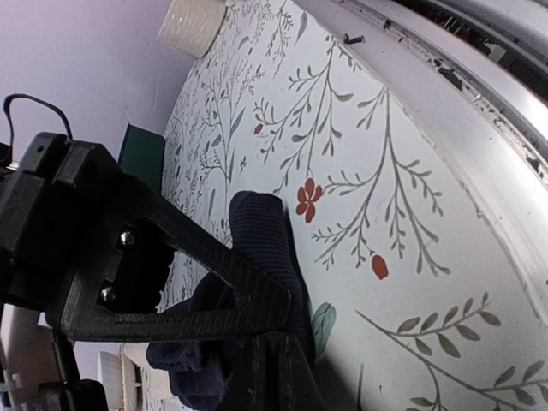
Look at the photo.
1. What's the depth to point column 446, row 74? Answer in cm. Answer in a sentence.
Point column 446, row 74 has a depth from the camera of 10.0 centimetres.
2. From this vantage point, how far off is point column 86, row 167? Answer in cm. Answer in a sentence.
The image puts point column 86, row 167 at a depth of 8.5 centimetres.
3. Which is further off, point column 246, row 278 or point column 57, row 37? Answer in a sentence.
Depth comparison of point column 246, row 278 and point column 57, row 37: the farther is point column 57, row 37.
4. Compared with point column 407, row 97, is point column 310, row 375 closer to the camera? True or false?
true
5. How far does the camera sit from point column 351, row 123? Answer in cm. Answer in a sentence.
The depth of point column 351, row 123 is 11.3 centimetres.
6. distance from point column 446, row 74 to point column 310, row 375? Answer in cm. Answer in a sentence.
The distance separating point column 446, row 74 and point column 310, row 375 is roughly 12.3 centimetres.
